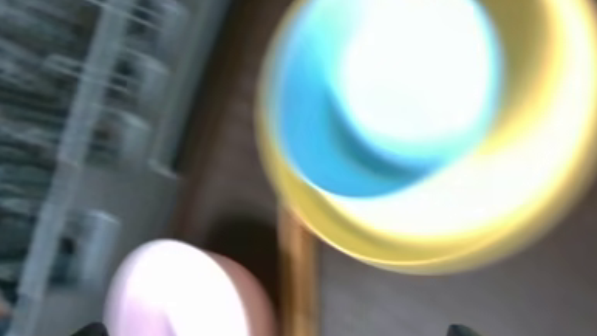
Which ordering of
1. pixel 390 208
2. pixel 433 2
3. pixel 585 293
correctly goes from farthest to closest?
pixel 390 208 → pixel 433 2 → pixel 585 293

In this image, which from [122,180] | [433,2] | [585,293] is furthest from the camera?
[122,180]

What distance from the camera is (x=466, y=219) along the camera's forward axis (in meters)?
0.27

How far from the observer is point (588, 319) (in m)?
0.24

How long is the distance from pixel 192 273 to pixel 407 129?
168mm

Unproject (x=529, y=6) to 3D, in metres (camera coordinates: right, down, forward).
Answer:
(0.116, -0.081, 0.261)

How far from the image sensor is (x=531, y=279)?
0.832ft

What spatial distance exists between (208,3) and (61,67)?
20.7 centimetres

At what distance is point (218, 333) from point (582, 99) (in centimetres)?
26.2

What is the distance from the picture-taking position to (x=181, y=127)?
36.0cm

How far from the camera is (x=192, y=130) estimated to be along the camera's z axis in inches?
14.42

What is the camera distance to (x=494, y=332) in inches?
10.20

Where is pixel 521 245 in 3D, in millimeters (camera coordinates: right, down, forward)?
(112, 39, 257)

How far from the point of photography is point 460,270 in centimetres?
27.1

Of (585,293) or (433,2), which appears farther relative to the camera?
(433,2)

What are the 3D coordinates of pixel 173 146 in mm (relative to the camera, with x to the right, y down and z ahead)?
(-91, -16, 361)

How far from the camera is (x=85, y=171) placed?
0.31m

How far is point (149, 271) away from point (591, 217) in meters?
0.26

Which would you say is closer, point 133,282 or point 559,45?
point 559,45

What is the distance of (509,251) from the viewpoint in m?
0.26

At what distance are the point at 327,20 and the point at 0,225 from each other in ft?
1.33

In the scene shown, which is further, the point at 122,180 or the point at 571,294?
the point at 122,180

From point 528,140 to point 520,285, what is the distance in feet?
0.24
